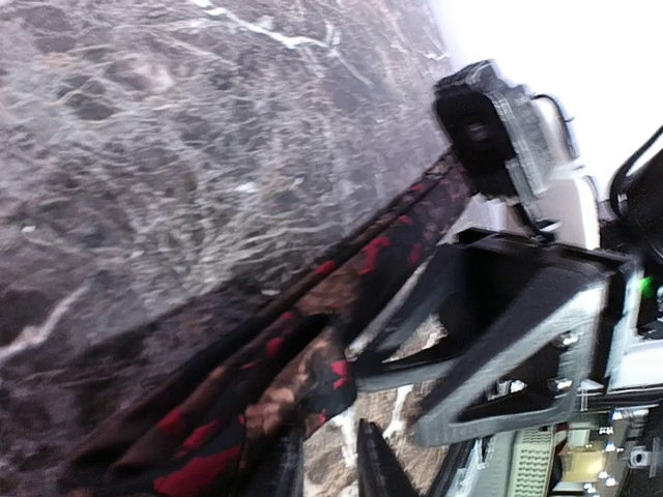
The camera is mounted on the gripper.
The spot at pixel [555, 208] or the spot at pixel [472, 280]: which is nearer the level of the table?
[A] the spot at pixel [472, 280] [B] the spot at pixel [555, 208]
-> A
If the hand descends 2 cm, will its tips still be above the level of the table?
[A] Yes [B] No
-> A
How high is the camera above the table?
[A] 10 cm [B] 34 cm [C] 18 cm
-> A
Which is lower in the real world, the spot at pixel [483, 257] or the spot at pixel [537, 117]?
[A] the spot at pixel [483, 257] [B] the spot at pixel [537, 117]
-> A
